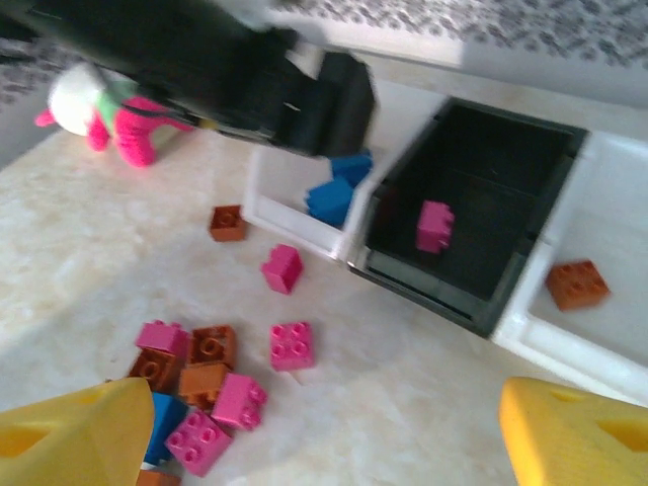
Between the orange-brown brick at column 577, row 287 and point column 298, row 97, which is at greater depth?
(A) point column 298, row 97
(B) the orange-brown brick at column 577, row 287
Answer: B
